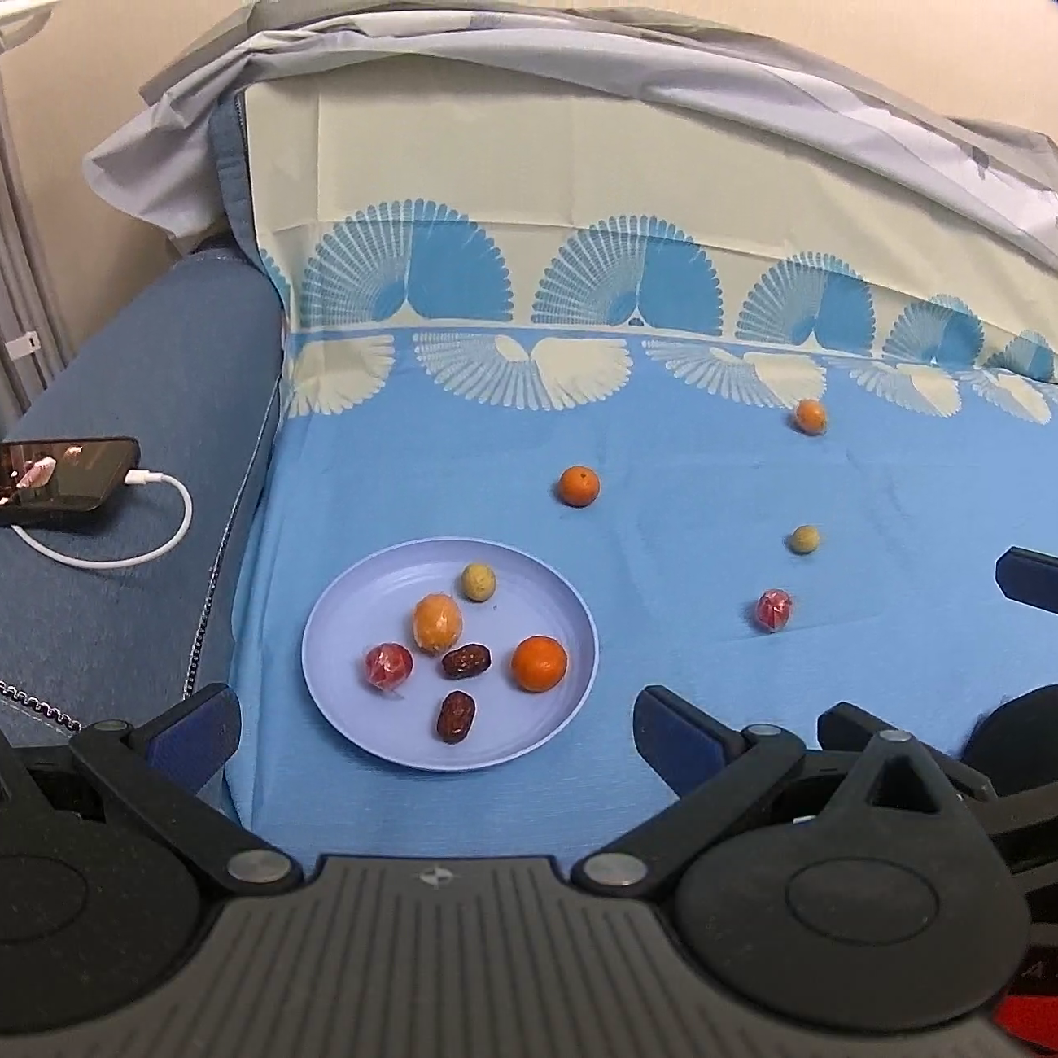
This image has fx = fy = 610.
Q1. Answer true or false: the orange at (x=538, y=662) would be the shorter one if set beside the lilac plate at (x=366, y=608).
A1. true

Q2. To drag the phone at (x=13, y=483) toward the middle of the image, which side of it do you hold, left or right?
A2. right

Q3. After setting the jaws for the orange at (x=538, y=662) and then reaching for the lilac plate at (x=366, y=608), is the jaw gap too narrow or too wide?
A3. too narrow

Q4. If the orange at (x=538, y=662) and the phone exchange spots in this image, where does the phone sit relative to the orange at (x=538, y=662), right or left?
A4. right

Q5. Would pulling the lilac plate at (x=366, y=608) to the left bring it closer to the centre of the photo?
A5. no

